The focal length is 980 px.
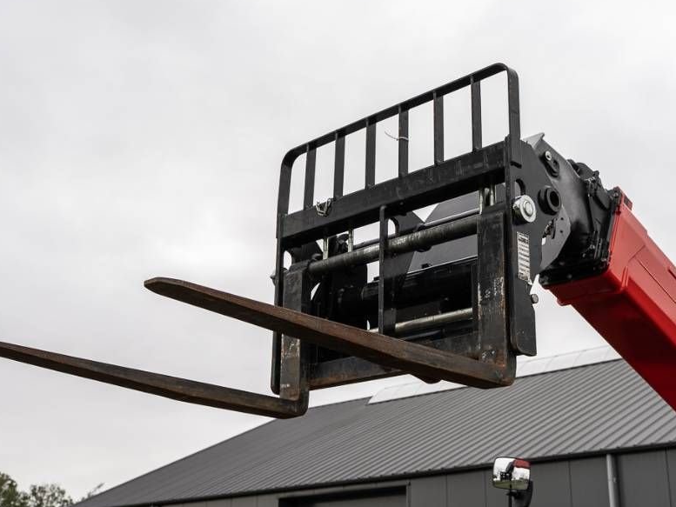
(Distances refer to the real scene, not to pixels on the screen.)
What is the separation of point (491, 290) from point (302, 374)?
1283mm

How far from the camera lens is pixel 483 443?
18.5m

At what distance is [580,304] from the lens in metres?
6.68

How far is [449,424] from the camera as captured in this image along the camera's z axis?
2134 cm

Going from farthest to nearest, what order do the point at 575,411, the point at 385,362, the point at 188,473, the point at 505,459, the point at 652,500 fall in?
the point at 188,473, the point at 575,411, the point at 652,500, the point at 505,459, the point at 385,362

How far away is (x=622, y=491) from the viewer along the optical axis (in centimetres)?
1499

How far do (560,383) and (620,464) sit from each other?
6.41 m

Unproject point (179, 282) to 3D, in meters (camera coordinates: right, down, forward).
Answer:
(-0.59, 0.11, 3.68)

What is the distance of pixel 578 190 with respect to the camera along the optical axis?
20.4 ft

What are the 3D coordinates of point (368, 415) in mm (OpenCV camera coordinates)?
(825, 4379, 26685)

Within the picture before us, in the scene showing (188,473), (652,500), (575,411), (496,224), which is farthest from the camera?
(188,473)

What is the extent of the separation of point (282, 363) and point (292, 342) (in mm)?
140

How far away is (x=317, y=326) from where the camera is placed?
4.06 metres

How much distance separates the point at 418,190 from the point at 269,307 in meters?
1.87

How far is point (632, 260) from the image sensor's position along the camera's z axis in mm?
6546

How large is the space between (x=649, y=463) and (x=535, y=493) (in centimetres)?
224

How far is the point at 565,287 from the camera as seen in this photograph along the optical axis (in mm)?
6476

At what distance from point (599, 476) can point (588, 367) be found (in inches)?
280

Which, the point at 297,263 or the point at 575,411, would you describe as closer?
the point at 297,263

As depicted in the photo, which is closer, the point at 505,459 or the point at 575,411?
the point at 505,459

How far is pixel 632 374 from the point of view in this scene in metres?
19.8

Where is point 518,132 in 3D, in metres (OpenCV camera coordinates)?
(0.97, -0.65, 5.27)

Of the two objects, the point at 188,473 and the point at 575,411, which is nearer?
the point at 575,411
